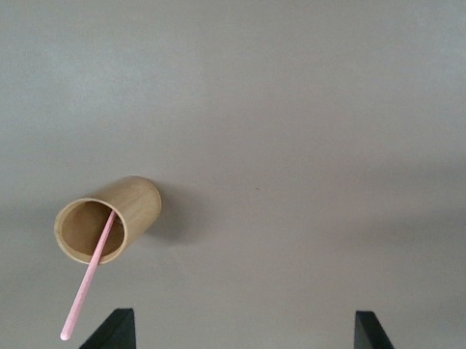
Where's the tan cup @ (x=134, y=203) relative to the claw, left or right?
Left.
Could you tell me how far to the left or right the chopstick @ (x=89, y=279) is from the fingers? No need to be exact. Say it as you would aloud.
Seven inches to the left.
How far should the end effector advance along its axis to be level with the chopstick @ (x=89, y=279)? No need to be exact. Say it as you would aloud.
Nine inches.
